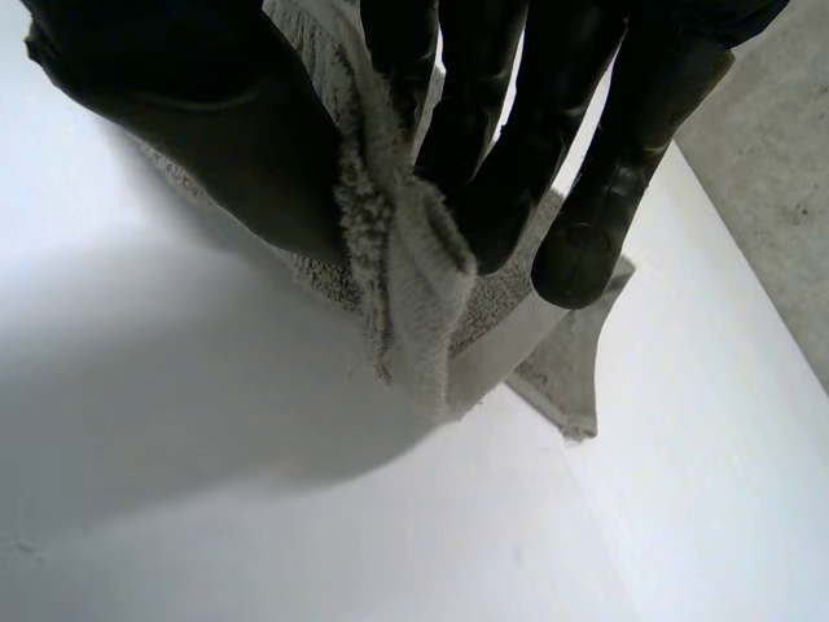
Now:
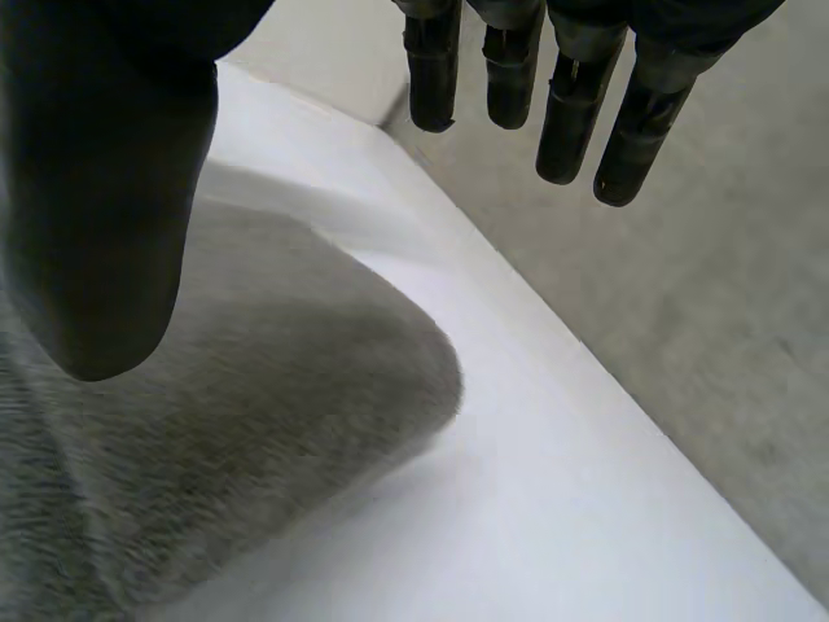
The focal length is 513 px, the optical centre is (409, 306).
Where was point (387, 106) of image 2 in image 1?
out of view
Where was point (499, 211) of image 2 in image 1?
out of view
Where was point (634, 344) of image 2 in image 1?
[767, 94]
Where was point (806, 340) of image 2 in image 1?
out of view
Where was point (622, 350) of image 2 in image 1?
[752, 102]
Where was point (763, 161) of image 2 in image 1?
out of view
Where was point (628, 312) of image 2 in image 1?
[767, 60]
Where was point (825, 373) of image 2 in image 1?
out of view
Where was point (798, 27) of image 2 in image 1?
out of view
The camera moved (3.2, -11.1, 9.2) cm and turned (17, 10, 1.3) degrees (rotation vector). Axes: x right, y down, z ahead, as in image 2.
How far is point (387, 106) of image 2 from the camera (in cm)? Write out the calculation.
Match in image 1: out of view, so can't triangulate
Estimated depth ≈ 90.7 cm
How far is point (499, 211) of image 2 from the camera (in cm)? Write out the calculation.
Match in image 1: out of view, so can't triangulate
Estimated depth ≈ 75.3 cm
